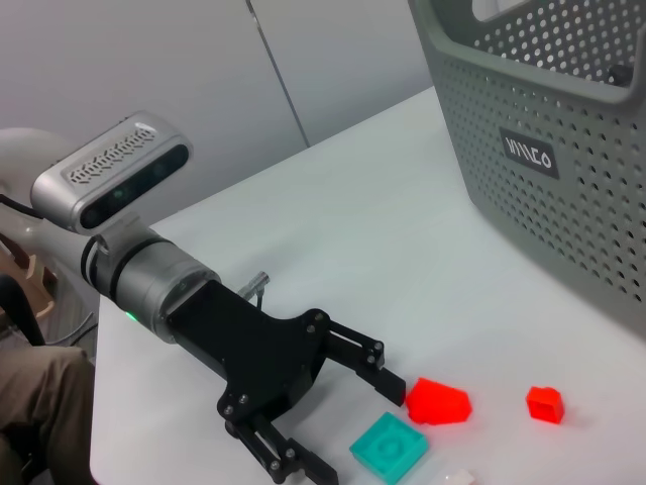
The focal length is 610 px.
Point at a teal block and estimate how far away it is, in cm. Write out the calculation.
Position in the image: (389, 445)
Edge pixels: (369, 428), (412, 467)
Apparent size = √((412 − 369)² + (467 − 428)²) = 58 px
Physical size ≈ 3.4 cm
Distance = focal length × physical size / apparent size = 610 × 3.4 / 58 = 35.8 cm
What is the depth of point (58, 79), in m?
0.774
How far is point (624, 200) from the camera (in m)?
0.301
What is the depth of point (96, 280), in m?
0.419
